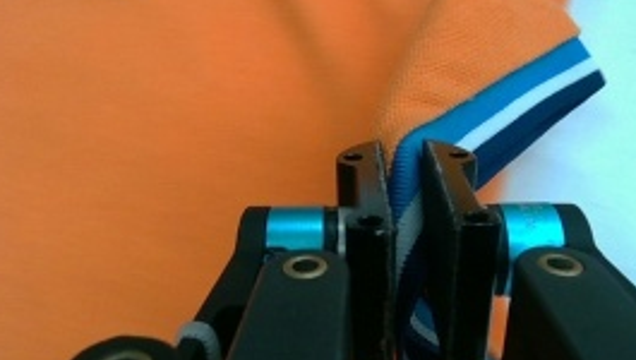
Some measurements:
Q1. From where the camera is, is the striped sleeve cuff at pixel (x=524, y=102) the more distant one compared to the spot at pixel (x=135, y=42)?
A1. no

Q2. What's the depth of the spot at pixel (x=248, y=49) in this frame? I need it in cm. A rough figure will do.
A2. Looks like 19 centimetres.

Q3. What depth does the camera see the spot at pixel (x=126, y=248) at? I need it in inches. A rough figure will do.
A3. Looks like 6 inches.

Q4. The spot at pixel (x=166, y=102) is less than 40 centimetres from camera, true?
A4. yes

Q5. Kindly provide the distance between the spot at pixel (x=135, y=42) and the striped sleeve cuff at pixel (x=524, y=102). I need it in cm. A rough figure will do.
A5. Estimated: 14 centimetres.

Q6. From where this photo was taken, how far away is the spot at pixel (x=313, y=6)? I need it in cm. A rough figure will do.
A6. Estimated at 19 centimetres.

